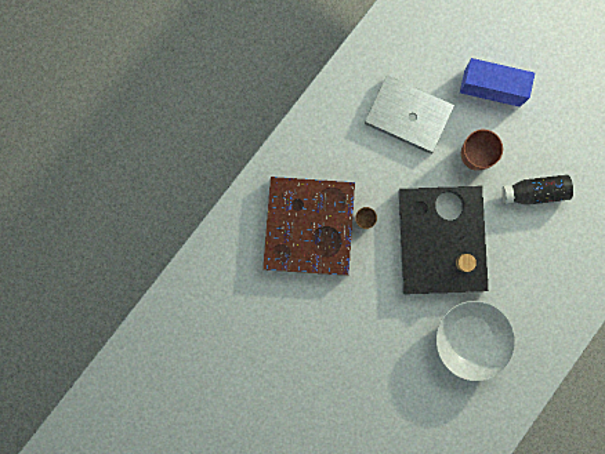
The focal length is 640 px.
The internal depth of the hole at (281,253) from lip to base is 9 mm.
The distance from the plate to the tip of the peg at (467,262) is 29 mm.
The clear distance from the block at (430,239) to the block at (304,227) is 77 mm.
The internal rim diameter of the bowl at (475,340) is 127 mm.
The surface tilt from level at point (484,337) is 0 deg.
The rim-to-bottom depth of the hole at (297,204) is 13 mm.
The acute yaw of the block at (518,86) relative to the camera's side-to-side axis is 14 deg.
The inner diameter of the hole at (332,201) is 50 mm.
